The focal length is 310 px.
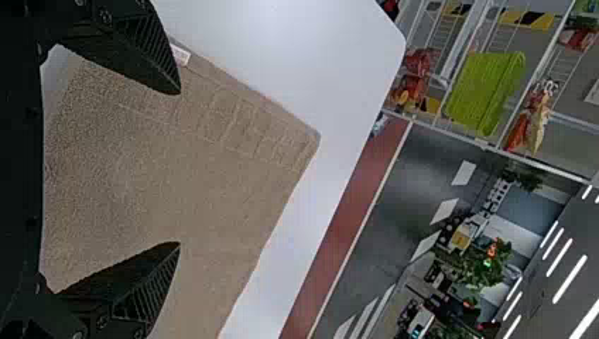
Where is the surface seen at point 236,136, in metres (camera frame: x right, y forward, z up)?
(-0.072, 0.351, 0.037)

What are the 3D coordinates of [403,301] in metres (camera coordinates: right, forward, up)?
(2.661, 7.820, -3.431)

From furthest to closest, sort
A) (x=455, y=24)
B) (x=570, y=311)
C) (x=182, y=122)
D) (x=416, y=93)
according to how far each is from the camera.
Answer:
(x=570, y=311), (x=455, y=24), (x=416, y=93), (x=182, y=122)

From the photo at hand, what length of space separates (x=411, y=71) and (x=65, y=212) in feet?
5.006

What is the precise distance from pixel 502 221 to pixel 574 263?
4.240 metres

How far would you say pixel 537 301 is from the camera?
7.674 m

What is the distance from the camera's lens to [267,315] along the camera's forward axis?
2.051 ft

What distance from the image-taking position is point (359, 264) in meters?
3.832

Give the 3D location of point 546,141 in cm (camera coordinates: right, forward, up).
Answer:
(137.8, 169.5, 14.7)

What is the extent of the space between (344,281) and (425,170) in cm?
187.7

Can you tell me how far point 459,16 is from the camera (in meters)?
1.776

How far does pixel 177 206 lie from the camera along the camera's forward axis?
1.090ft

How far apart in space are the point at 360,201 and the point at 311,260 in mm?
2372

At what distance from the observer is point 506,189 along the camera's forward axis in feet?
37.148

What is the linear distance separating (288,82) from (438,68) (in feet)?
5.322

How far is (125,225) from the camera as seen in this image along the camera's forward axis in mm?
295

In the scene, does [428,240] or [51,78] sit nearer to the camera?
[51,78]

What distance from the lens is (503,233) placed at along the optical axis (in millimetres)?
10904

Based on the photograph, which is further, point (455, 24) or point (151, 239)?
point (455, 24)

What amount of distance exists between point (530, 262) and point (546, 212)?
1.901 metres

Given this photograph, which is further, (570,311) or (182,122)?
(570,311)

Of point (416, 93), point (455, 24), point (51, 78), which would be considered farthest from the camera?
point (455, 24)

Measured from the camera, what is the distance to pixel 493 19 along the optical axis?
1387 millimetres
